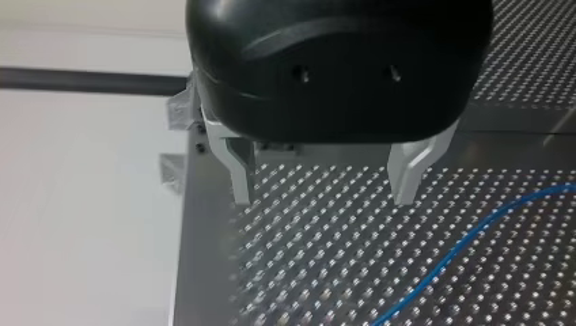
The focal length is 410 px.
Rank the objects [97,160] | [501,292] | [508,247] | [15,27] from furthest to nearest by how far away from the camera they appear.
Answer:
[15,27] > [97,160] > [508,247] > [501,292]

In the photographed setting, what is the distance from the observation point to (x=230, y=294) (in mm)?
363

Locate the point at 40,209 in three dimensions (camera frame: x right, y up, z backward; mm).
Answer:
(-253, -34, -415)

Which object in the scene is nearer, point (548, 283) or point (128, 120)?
point (548, 283)

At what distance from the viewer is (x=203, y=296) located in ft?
1.177

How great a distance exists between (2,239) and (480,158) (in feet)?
1.749

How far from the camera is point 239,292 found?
1.198ft

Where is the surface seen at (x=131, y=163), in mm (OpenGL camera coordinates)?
(-186, 14, -475)

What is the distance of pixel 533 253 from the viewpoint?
43.9 cm

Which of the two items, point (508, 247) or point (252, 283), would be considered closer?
point (252, 283)

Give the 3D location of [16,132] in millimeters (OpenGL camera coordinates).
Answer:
(-322, 51, -483)

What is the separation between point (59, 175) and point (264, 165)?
22.2 centimetres

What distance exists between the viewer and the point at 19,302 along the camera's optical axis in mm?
344

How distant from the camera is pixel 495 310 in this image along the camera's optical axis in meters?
0.394

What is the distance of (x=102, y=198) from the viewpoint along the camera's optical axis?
1.422 ft

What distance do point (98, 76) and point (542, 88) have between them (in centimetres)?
65.8

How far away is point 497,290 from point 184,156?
36.3cm

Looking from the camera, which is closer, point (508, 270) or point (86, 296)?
point (86, 296)

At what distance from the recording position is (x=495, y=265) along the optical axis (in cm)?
42.4

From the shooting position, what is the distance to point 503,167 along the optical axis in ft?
1.700

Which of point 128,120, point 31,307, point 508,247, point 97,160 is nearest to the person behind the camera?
point 31,307

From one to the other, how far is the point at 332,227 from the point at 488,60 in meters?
0.448

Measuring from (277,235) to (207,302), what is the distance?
0.094 meters
